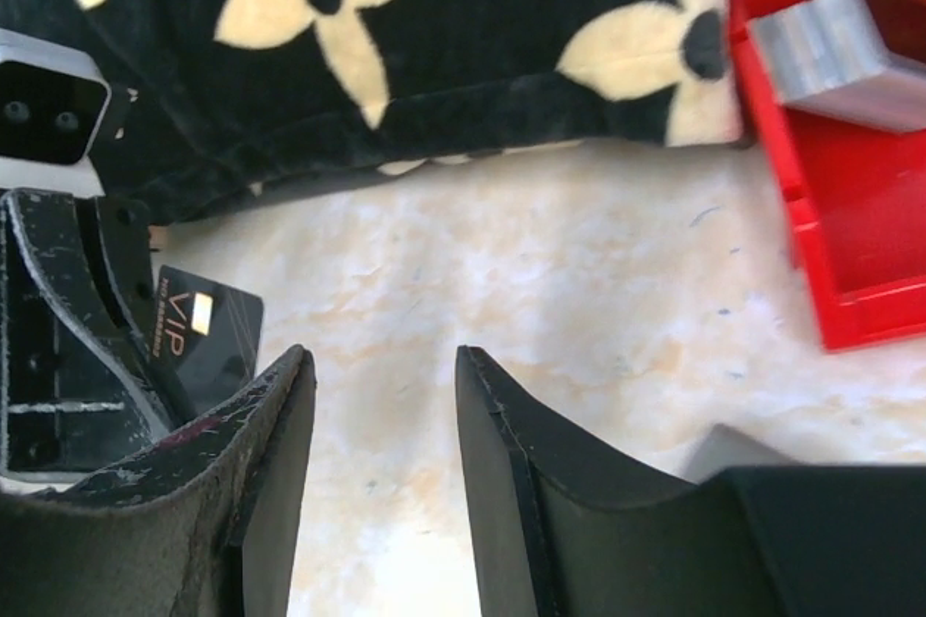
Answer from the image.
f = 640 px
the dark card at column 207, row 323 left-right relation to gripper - Left.
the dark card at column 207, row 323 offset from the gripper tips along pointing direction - 26 millimetres.
